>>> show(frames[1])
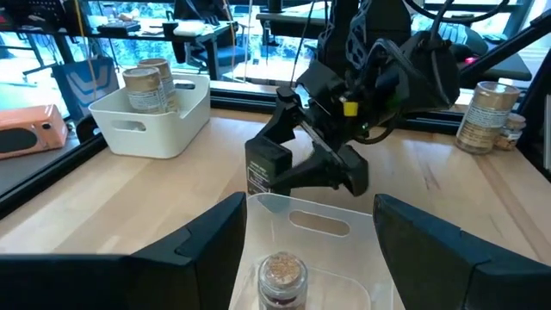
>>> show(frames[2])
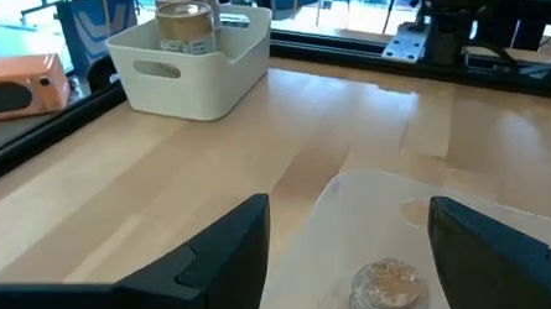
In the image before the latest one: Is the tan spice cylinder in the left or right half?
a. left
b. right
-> b
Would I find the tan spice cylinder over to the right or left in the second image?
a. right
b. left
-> b
